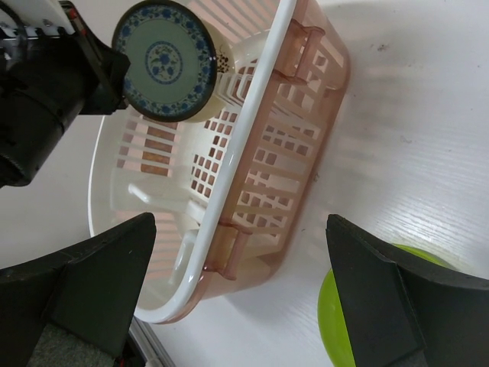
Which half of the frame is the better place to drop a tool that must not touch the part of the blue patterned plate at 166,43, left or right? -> right
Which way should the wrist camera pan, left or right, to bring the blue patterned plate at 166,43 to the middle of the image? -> left
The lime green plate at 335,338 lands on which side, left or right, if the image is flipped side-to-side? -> left
